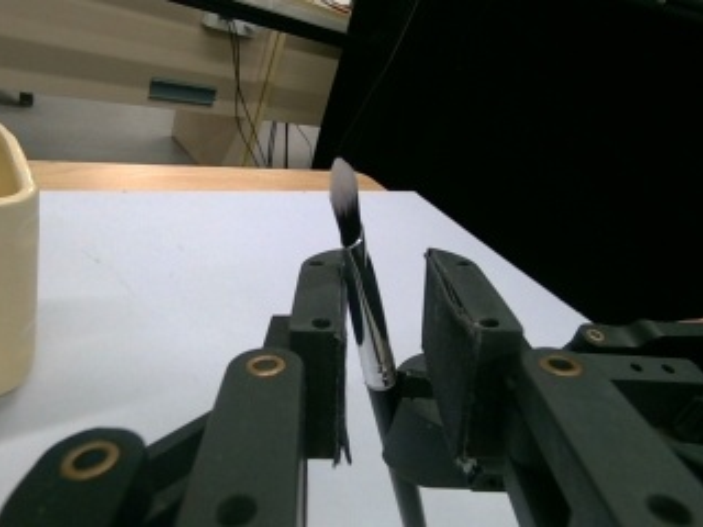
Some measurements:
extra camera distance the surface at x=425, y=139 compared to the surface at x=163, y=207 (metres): 1.24
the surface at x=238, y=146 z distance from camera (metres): 1.79
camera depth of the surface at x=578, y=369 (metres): 0.07
